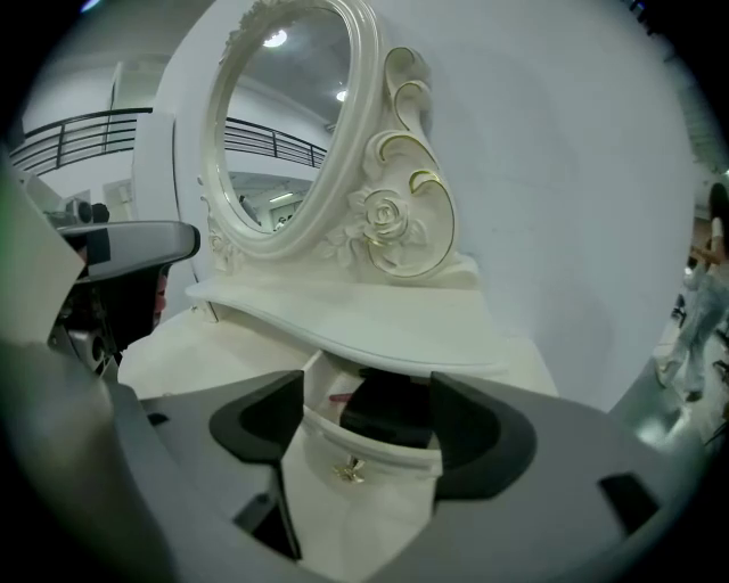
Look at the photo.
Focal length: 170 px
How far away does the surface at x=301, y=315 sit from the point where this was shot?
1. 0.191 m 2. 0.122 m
1
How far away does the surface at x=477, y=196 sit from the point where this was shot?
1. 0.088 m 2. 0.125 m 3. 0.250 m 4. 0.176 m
4
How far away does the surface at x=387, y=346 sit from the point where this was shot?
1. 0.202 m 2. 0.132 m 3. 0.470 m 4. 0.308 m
2
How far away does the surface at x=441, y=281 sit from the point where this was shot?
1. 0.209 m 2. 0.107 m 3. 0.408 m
1
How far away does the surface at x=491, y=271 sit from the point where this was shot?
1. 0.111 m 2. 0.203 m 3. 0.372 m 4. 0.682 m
2
